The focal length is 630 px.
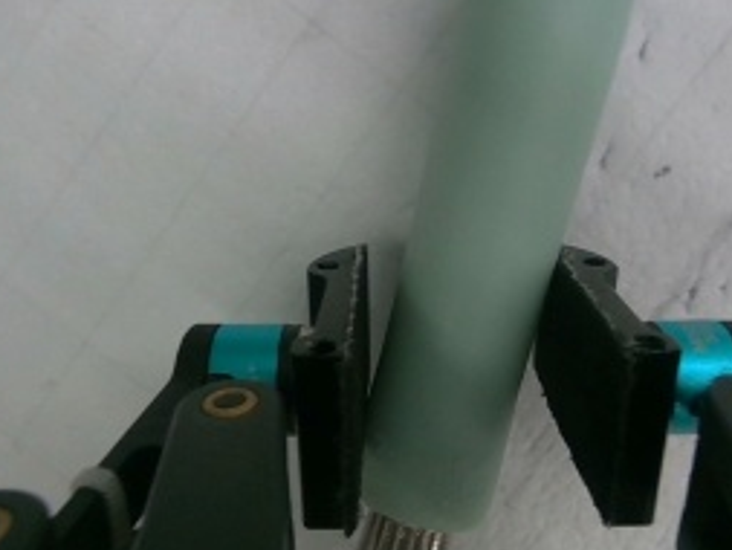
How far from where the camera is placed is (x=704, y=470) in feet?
0.217

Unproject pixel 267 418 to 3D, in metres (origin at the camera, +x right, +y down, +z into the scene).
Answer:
(-0.010, 0.015, 0.065)

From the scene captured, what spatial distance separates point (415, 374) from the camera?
0.085m

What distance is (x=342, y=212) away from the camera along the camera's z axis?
109 millimetres

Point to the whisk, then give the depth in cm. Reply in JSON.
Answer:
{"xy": [501, 175], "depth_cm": 8.0}

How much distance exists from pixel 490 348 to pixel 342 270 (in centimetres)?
2.2

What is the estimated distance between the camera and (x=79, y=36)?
0.363 feet

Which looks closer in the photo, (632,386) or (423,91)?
(632,386)

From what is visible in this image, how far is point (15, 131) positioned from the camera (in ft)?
0.371

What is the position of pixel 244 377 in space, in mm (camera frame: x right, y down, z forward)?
(-15, 12, 76)

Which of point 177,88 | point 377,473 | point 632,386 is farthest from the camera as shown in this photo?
point 177,88

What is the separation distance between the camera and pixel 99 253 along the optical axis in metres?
0.114

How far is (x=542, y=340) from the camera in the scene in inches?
3.59

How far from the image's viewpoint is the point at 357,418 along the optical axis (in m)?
0.076

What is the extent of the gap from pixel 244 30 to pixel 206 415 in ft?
0.230

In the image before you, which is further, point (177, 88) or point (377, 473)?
point (177, 88)

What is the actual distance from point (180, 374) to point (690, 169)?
87 mm
